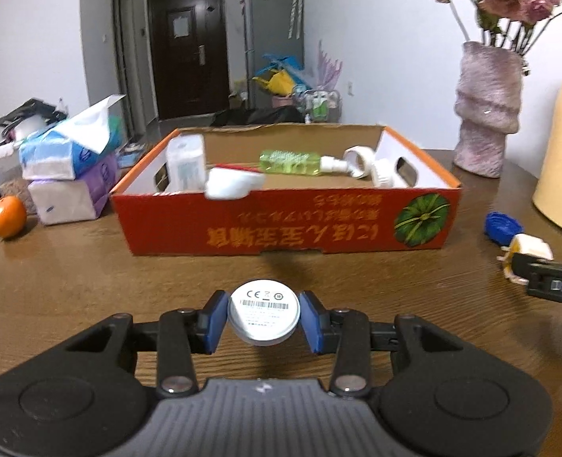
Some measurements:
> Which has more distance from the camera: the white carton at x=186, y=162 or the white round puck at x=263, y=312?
the white carton
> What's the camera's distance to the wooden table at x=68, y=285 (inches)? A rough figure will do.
9 in
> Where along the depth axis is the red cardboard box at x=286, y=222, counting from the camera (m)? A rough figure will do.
0.25 m
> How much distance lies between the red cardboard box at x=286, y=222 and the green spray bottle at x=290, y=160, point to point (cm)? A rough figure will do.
19 cm
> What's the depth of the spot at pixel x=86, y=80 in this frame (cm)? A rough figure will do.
187 cm
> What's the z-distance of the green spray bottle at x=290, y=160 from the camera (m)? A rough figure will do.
0.41 m
